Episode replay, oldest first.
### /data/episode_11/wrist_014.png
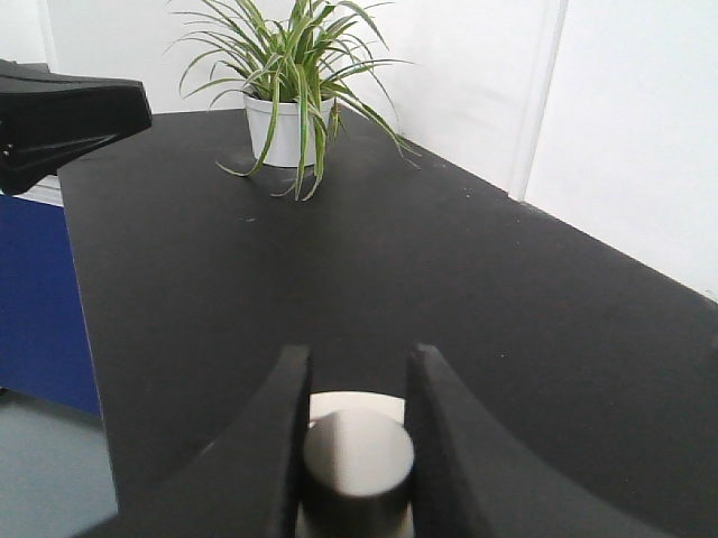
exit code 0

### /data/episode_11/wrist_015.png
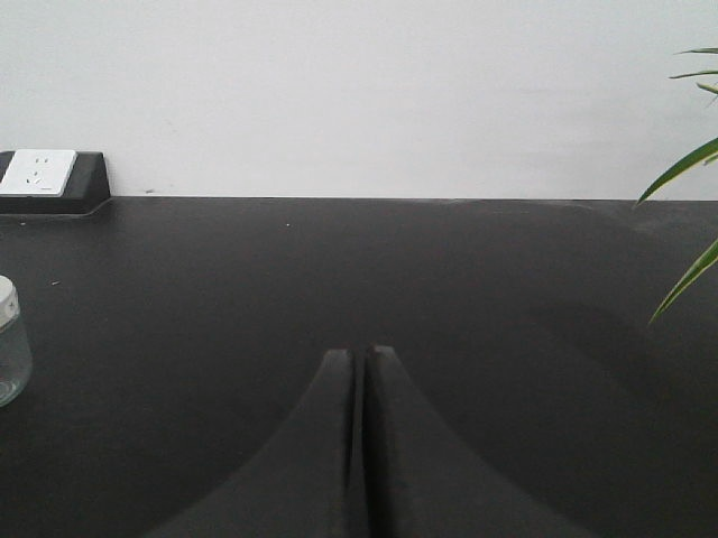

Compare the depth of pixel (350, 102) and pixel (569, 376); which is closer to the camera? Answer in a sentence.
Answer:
Depth-wise, of pixel (350, 102) and pixel (569, 376), the nearer is pixel (569, 376).
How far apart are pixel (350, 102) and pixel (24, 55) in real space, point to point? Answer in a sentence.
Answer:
Between pixel (350, 102) and pixel (24, 55), the distance is 45.7 cm.
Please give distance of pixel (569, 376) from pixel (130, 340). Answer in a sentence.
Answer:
The distance from pixel (569, 376) to pixel (130, 340) is 36.9 cm.
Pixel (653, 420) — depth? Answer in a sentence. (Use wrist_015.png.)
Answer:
The scene depth at pixel (653, 420) is 40.0 cm.
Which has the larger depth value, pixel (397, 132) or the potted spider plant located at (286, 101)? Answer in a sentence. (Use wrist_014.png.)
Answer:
Given pixel (397, 132) and the potted spider plant located at (286, 101), the farther one from the lens is pixel (397, 132).
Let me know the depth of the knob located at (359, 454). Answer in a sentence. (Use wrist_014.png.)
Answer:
In camera coordinates, the knob located at (359, 454) has a depth of 9.9 cm.
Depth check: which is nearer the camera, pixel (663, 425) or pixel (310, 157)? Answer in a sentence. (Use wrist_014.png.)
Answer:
Of pixel (663, 425) and pixel (310, 157), the lower depth value goes to pixel (663, 425).
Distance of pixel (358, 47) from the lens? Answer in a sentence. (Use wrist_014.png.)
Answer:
The estimated depth of pixel (358, 47) from the camera is 131.0 cm.
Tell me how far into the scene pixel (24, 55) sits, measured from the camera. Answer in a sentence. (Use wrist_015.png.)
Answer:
From the look of it, pixel (24, 55) is 77.6 cm from the camera.
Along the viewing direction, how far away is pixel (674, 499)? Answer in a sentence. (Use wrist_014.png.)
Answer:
Relative to the camera, pixel (674, 499) sits at a depth of 47.3 cm.
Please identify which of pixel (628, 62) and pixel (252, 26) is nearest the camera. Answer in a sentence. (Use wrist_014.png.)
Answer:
Between pixel (628, 62) and pixel (252, 26), the one that comes first in depth is pixel (628, 62).
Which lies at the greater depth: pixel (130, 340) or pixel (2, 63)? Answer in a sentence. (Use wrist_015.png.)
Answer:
Between pixel (130, 340) and pixel (2, 63), the more distant from the lens is pixel (2, 63).
